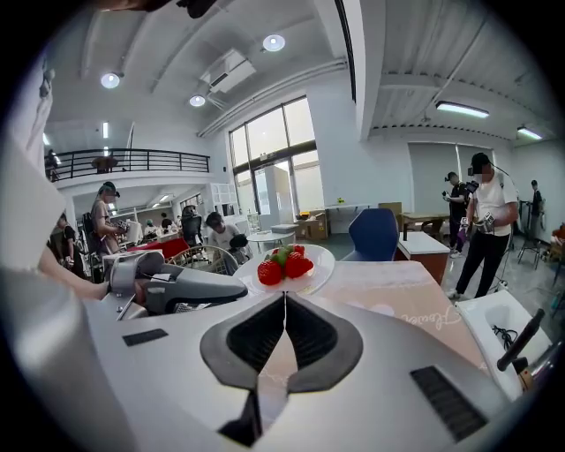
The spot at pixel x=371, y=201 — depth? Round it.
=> 294 cm
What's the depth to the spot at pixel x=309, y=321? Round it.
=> 7 cm
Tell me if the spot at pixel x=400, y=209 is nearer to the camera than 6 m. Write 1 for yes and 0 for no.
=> 1
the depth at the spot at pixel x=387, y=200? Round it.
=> 276 cm
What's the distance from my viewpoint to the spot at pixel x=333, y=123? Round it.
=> 291 cm
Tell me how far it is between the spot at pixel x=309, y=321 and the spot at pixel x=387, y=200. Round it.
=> 372 cm
